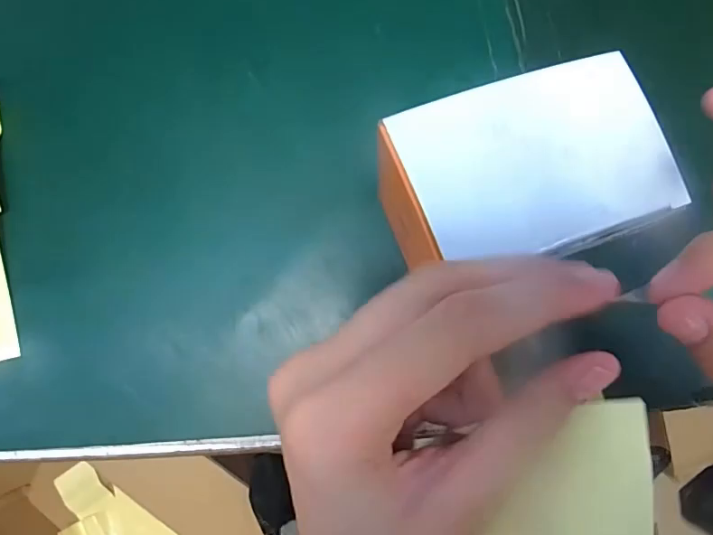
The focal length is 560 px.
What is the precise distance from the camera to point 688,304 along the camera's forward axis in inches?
4.88

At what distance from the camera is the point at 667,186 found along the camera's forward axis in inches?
6.91

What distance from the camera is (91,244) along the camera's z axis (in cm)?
29.4

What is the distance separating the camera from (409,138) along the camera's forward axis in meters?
0.177
